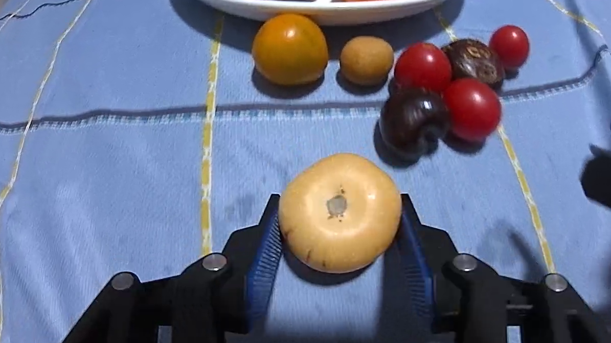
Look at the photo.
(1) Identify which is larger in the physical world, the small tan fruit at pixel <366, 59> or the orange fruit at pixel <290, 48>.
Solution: The orange fruit.
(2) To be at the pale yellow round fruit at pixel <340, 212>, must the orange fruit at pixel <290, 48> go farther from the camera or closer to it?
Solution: Closer.
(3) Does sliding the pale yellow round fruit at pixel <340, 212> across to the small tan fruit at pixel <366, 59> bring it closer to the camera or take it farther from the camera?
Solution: Farther.
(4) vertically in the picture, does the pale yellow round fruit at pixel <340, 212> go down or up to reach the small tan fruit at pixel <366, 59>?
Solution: Up.
